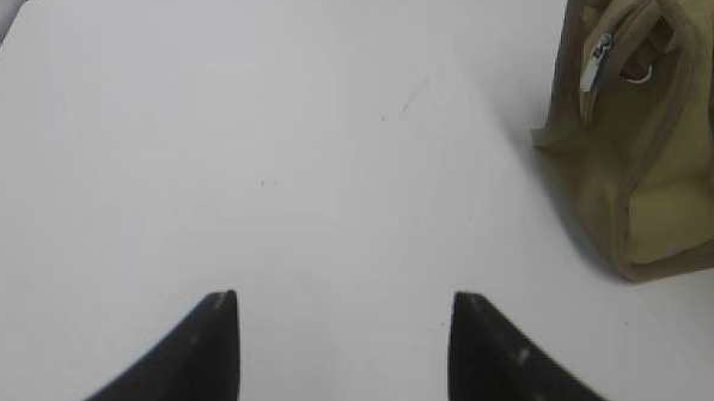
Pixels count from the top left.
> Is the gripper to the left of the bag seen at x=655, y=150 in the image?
Yes.
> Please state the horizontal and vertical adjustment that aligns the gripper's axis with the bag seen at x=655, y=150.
181 millimeters right / 34 millimeters down.
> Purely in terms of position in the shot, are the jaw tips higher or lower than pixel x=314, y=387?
Higher.
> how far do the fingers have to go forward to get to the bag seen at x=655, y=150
221 millimeters.
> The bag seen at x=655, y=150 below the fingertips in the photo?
No.
